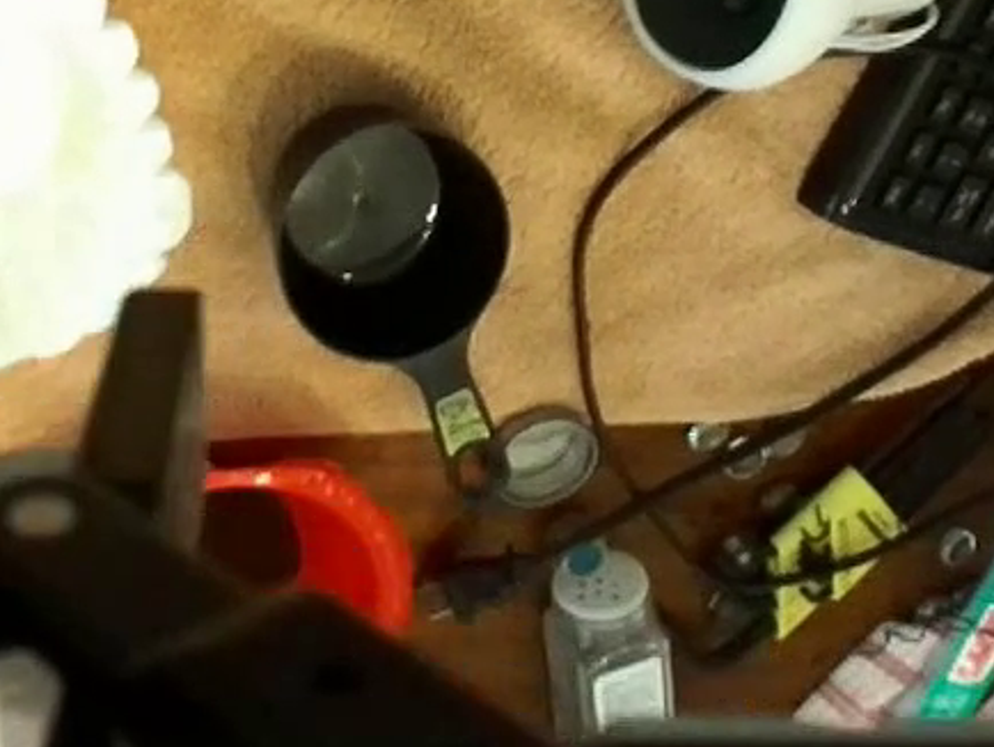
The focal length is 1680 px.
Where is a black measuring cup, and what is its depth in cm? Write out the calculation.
Pixel: (392, 209)
Edge pixels: (289, 305), (486, 305)
Size in pixels = 486 - 289 = 197 px
Physical size ≈ 7.0 cm
Depth = focal length · physical size / size in pixels = 1680 · 7.0 / 197 = 59.7 cm
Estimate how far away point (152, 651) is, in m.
0.094
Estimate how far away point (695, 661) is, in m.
0.741
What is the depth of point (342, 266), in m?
0.600
